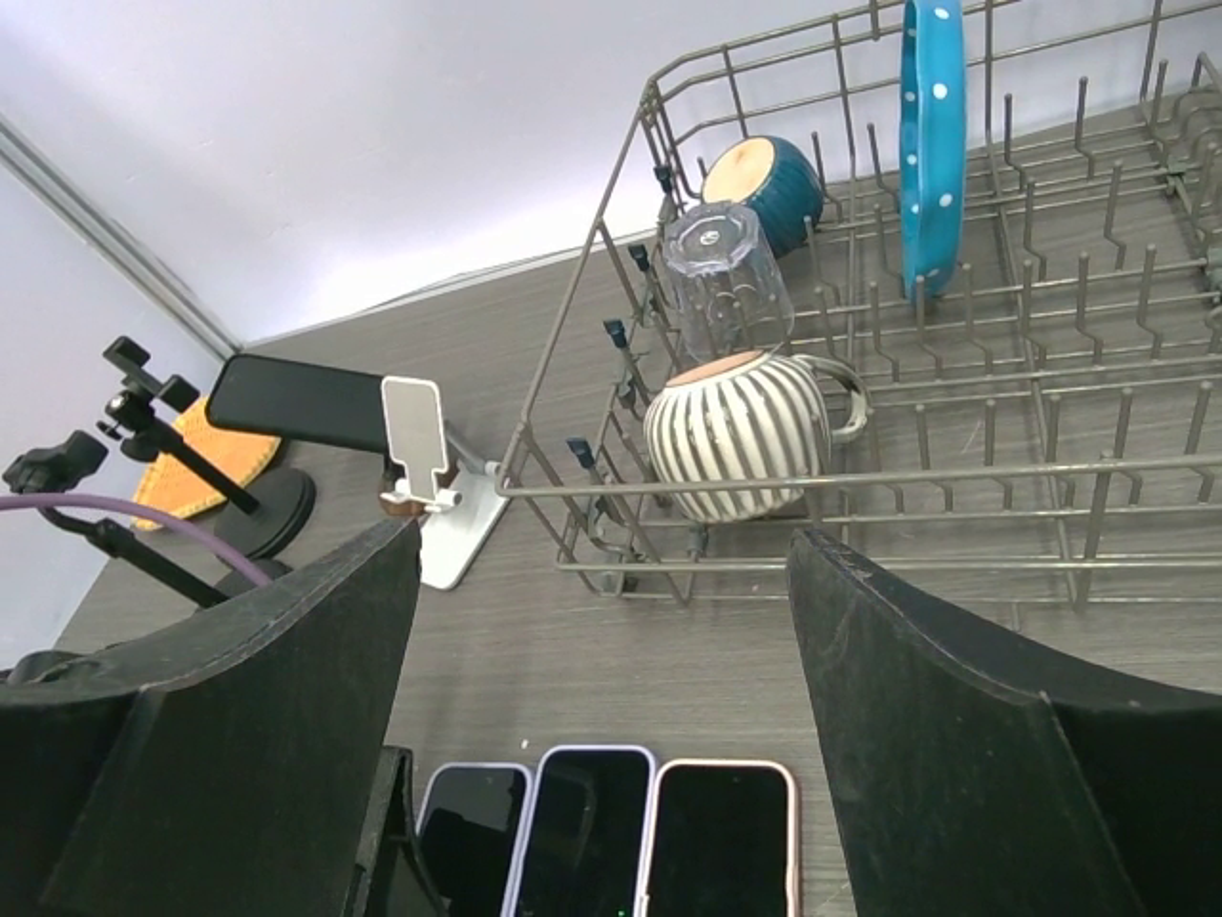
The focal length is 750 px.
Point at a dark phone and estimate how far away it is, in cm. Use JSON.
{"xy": [478, 801], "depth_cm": 43.8}
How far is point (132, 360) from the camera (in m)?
0.603
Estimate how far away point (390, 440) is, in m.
0.571
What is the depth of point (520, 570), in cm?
55.2
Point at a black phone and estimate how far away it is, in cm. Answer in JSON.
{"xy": [722, 816], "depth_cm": 37.7}
